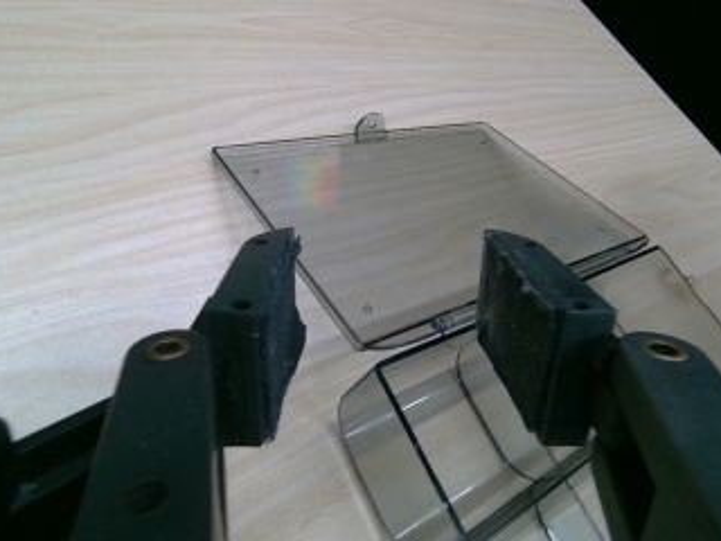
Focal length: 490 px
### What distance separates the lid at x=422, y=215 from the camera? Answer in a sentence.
The camera is separated from the lid at x=422, y=215 by 25.6 cm.

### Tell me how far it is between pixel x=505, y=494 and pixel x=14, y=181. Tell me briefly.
The distance of pixel x=505, y=494 from pixel x=14, y=181 is about 22.2 cm.

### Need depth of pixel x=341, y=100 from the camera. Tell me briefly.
The picture puts pixel x=341, y=100 at a depth of 27.9 cm.

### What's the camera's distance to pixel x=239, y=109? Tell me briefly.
The distance between the lens and pixel x=239, y=109 is 24.4 cm.

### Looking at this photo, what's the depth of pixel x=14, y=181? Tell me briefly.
Along the camera's viewing axis, pixel x=14, y=181 is 18.0 cm out.

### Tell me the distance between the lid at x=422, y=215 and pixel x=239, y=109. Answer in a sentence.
The direct distance between the lid at x=422, y=215 and pixel x=239, y=109 works out to 10.7 cm.

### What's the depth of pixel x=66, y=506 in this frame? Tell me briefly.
The camera sees pixel x=66, y=506 at a depth of 6.3 cm.

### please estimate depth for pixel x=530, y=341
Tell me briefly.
Pixel x=530, y=341 is at a depth of 7.3 cm.

